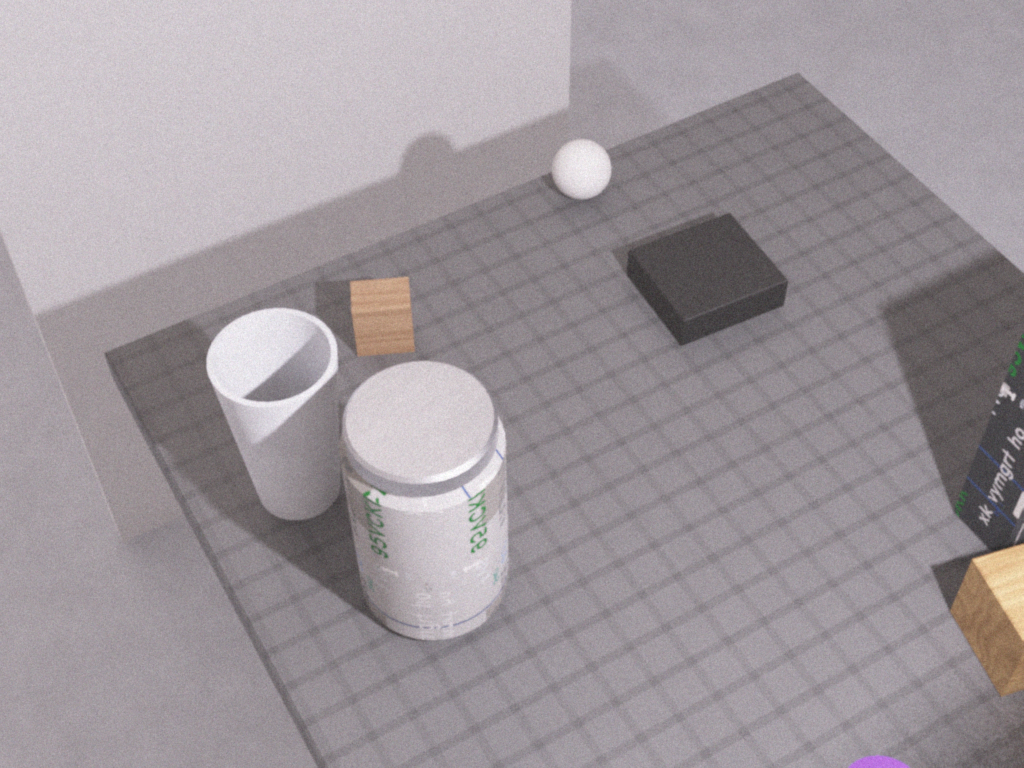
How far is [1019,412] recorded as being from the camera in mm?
731

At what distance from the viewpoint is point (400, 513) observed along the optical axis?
2.220 feet

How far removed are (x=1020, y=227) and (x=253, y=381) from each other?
135.5 centimetres

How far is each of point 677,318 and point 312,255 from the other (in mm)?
619

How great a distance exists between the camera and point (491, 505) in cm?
70.0

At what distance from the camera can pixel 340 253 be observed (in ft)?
4.739

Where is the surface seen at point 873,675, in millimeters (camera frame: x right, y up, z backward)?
(188, -151, -756)

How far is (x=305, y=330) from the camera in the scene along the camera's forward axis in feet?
2.533

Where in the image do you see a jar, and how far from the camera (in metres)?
(427,498), 0.673 metres

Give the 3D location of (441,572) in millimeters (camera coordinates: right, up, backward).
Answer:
(-35, -93, -715)

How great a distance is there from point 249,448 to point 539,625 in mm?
180

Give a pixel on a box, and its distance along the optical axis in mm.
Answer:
[706,278], 905 mm

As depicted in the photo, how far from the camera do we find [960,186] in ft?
6.307

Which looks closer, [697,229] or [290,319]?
[290,319]

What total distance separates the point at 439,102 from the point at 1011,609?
819mm

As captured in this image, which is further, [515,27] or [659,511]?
[515,27]

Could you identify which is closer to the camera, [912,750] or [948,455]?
[912,750]

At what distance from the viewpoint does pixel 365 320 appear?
875 mm

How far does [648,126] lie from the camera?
2006 mm
